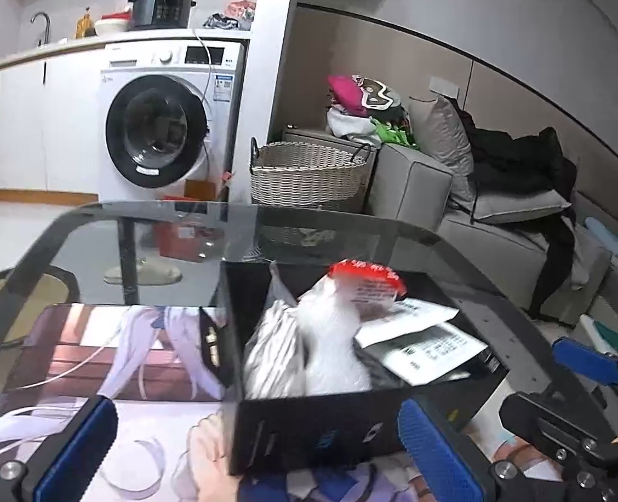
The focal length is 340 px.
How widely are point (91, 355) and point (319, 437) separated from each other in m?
0.18

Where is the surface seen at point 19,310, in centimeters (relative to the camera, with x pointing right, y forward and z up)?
(-26.5, 22.3, -4.5)

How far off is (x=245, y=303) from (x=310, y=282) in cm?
5.0

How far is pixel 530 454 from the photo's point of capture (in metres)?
0.20

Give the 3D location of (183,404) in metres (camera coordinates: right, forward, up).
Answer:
(-0.081, 0.193, -0.100)

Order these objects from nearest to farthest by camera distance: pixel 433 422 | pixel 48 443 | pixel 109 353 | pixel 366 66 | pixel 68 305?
pixel 48 443 < pixel 433 422 < pixel 109 353 < pixel 68 305 < pixel 366 66

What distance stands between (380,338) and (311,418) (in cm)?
7.2

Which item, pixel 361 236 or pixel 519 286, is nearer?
pixel 361 236

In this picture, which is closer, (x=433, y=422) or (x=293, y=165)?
(x=433, y=422)

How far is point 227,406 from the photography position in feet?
0.54

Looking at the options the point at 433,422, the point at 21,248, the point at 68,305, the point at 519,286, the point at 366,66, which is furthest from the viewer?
the point at 366,66

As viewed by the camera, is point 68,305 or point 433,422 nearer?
point 433,422

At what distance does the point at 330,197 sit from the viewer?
3.958ft

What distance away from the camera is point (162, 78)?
3.569 feet

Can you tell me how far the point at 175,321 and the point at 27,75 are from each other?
1.84 m

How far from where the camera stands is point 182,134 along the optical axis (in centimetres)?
128.2

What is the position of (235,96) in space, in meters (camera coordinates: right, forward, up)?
(-0.268, 1.228, 0.627)

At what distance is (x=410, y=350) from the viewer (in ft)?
0.64

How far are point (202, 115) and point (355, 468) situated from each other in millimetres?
1229

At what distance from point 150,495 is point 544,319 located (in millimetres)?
1920

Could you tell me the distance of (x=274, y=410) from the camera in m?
0.13

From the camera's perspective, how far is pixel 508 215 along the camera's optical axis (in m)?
1.26

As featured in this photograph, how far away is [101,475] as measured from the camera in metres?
0.13
